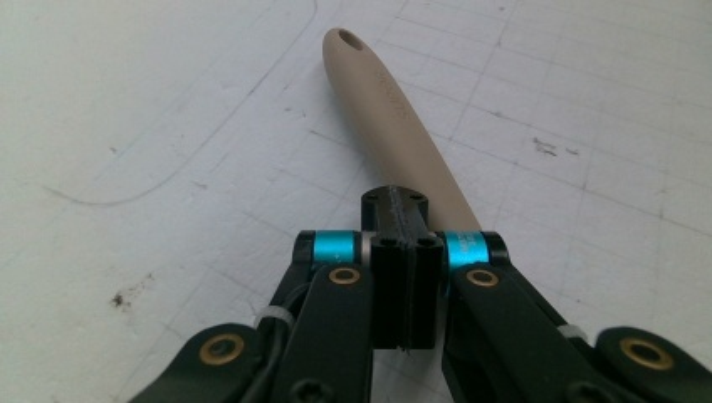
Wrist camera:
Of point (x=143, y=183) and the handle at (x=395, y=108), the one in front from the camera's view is the handle at (x=395, y=108).
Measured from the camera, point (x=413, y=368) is 9.1cm away.
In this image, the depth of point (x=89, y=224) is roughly 11.8cm.
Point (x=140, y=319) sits 10.2cm from the camera.
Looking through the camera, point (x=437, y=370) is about 9.3cm away.
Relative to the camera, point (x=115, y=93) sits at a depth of 14.8cm.
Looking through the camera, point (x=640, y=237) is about 11.2cm away.
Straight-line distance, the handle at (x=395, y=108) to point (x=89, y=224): 10.4cm.
